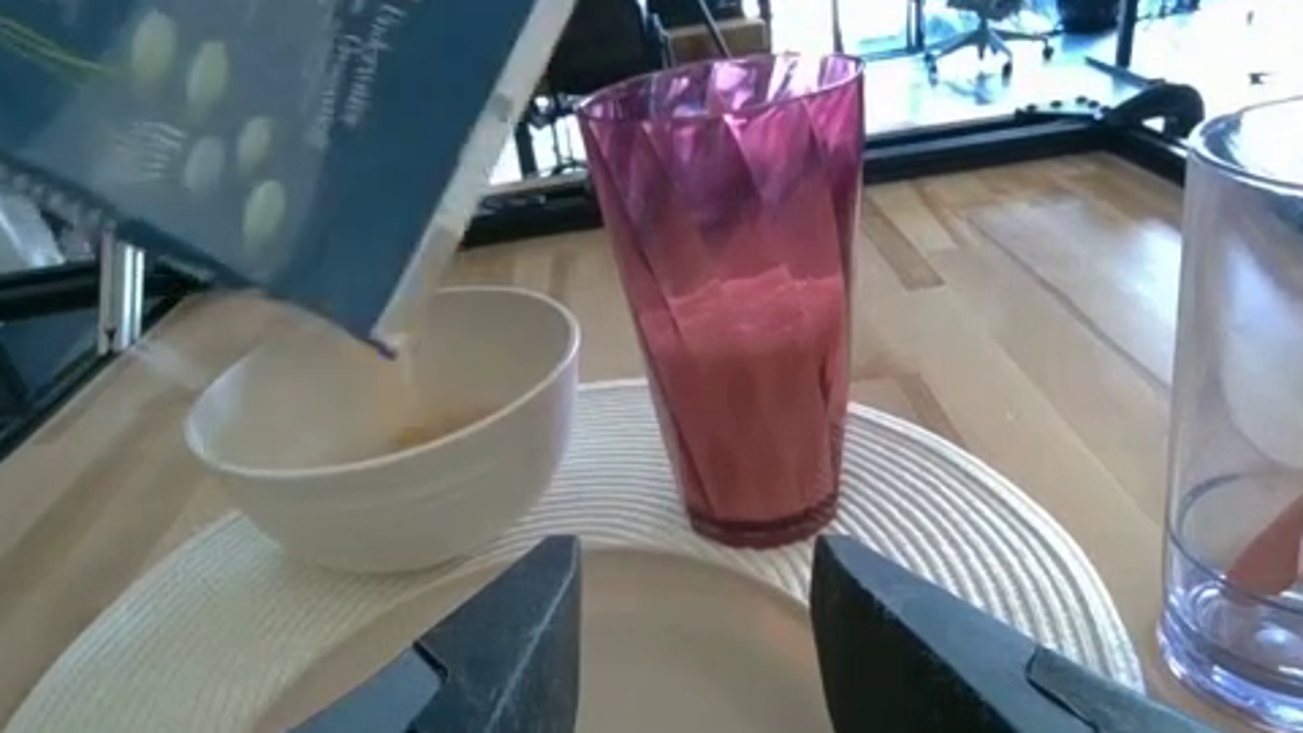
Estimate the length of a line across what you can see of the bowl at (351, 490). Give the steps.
Real size ≈ 12.1 cm
Edges: (218, 477), (573, 397)
Size in pixels = √((573 - 218)² + (477 - 397)²) = 364 px
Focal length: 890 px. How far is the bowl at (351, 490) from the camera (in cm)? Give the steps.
Depth = focal length × real size / size in pixels = 890 × 12.1 / 364 = 29.6 cm
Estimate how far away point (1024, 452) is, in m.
0.353
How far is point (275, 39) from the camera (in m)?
0.275
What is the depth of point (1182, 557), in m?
0.233
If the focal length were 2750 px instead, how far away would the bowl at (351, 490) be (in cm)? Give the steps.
Depth = focal length × real size / size in pixels = 2750 × 12.1 / 364 = 91.4 cm
